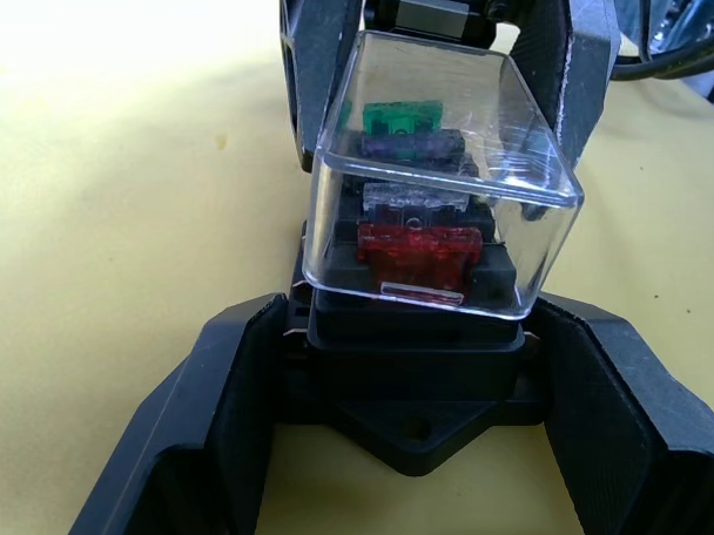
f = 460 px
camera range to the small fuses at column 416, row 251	7.0 cm
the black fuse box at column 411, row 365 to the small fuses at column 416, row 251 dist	2.0 cm
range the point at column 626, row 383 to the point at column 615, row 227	9.6 cm
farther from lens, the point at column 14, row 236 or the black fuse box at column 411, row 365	The point at column 14, row 236
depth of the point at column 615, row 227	14.2 cm
